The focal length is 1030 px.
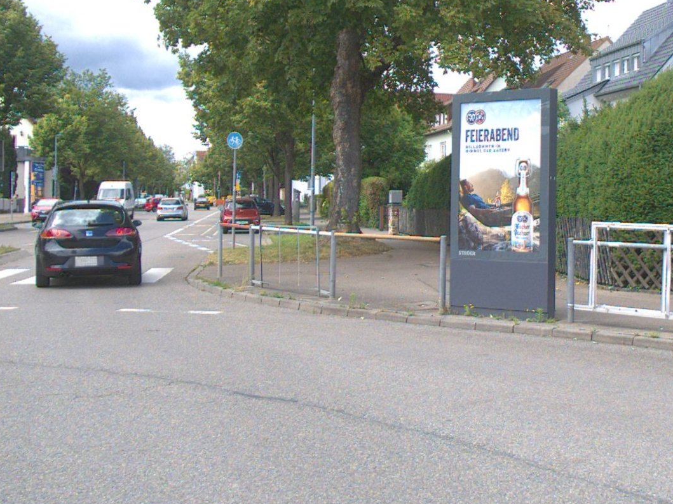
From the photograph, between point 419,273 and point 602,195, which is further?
point 419,273

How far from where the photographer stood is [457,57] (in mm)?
19361

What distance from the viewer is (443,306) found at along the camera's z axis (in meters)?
12.7

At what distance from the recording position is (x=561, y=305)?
12820mm

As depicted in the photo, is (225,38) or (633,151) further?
(225,38)

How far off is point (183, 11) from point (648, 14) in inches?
1539

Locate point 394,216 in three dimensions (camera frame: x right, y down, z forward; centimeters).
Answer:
(214, -125, 3792)

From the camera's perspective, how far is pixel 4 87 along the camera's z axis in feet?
160

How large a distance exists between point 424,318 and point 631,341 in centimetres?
279

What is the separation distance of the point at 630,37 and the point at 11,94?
3169cm

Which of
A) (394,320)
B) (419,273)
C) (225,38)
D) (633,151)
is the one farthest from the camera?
(225,38)

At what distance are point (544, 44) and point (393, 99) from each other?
6878 mm

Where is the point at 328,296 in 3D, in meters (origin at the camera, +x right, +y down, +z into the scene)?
(-0.10, 0.58, 14.42)

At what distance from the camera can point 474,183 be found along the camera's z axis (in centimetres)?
1232

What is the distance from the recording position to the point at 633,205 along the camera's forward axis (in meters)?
14.2

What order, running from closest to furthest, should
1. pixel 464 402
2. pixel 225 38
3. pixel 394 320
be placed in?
pixel 464 402, pixel 394 320, pixel 225 38

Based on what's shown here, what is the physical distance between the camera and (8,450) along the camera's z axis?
6787 millimetres

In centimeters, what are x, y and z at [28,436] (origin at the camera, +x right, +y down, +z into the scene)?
(-200, 115, 707)

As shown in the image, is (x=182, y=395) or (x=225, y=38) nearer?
(x=182, y=395)

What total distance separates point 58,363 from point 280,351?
2055mm

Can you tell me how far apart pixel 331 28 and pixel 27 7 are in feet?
111

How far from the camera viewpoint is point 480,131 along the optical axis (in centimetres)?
1227

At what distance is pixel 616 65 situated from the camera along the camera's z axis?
53850 millimetres
